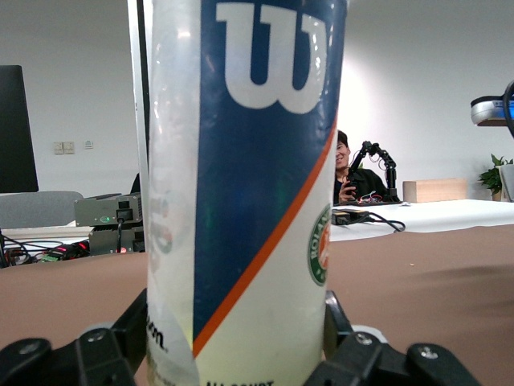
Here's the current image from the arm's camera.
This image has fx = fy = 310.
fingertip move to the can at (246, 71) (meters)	right: 0.01, then up: 0.10, then back: 0.07
